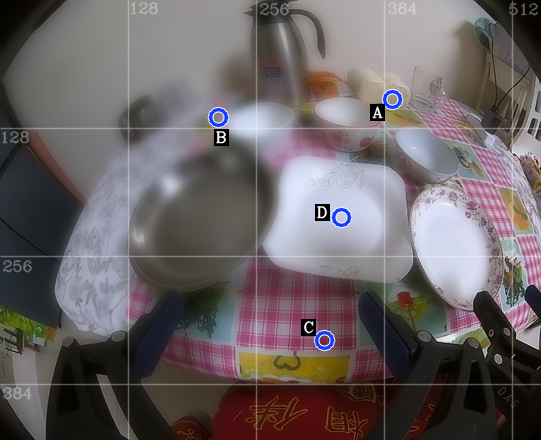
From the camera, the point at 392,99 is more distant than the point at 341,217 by 113mm.
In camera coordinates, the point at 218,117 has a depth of 444mm.
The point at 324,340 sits 181mm from the camera.
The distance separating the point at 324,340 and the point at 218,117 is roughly 504mm.
